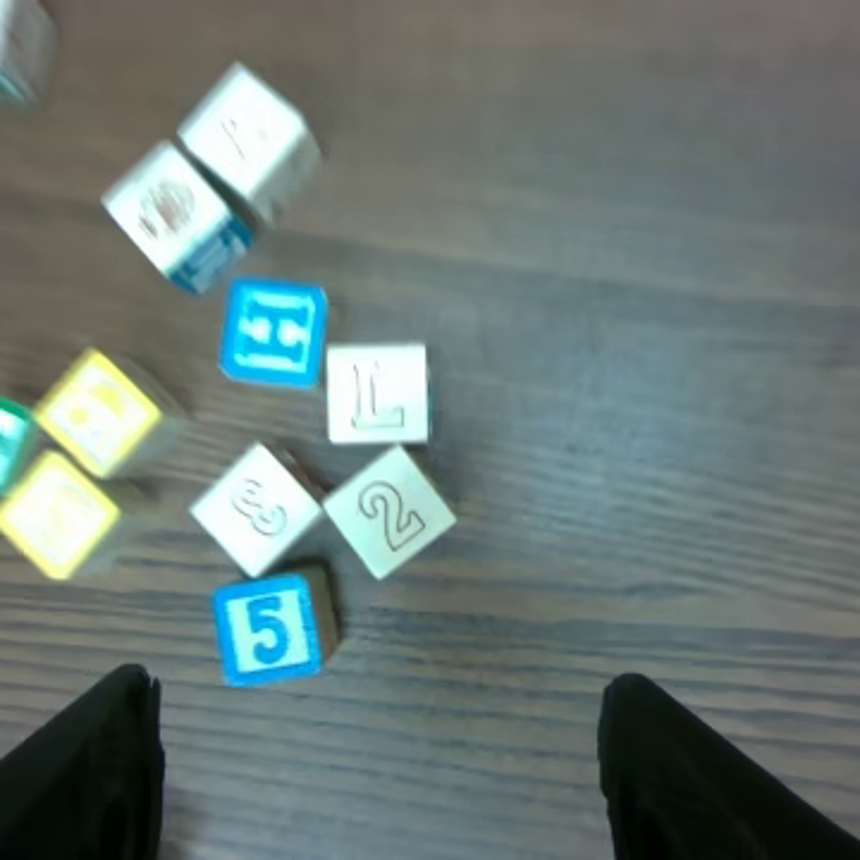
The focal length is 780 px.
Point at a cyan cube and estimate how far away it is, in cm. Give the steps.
Pixel: (273, 333)
Endpoints: (269, 386), (279, 283)
Apparent span = sqrt((279 - 269)^2 + (386 - 283)^2) = 103 px
True span ≈ 3.2 cm
Distance = focal length * true span / apparent span = 780 * 3.2 / 103 = 24.2 cm
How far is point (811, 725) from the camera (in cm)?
24.7
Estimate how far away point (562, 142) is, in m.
0.27
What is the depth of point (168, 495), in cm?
27.1
